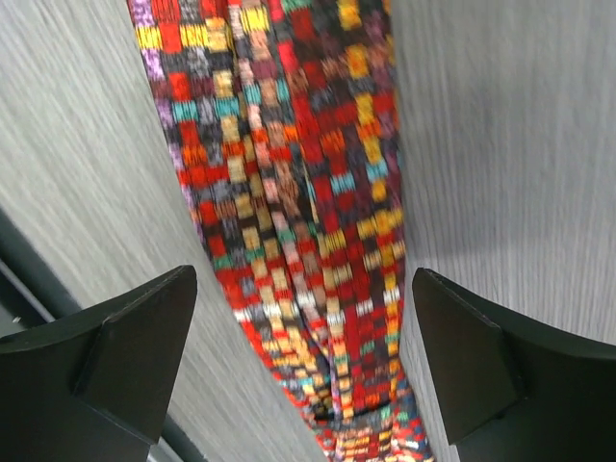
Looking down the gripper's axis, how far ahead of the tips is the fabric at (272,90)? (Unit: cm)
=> About 3 cm
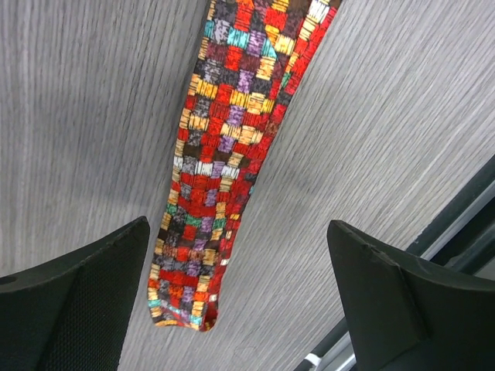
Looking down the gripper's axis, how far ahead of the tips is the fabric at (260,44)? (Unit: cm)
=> About 3 cm
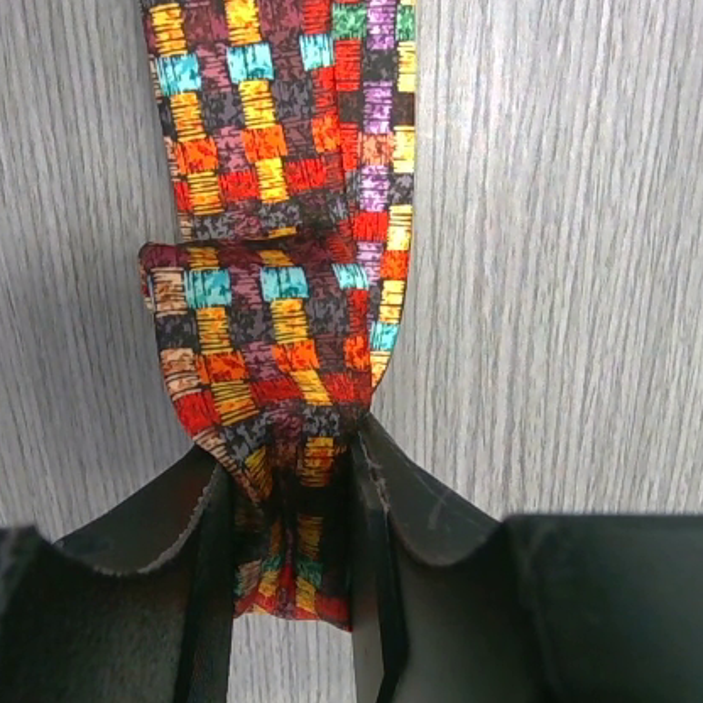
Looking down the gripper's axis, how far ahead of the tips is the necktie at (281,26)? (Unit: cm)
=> About 4 cm
